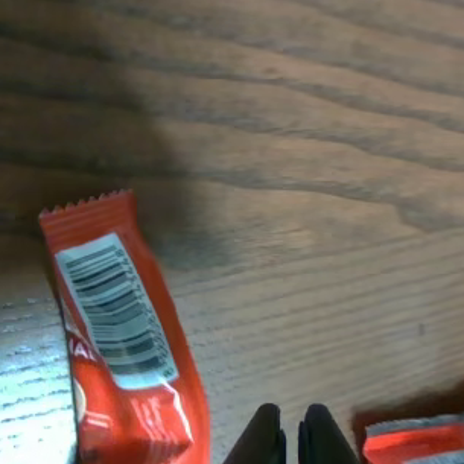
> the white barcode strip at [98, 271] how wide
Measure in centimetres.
approximately 1.4 cm
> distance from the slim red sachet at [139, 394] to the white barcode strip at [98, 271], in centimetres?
approximately 3.0 cm
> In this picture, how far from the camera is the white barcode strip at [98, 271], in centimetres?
approximately 10.0 cm
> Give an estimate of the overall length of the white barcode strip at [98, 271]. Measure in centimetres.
approximately 3.4 cm
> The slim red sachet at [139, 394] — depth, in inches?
approximately 4.3 in
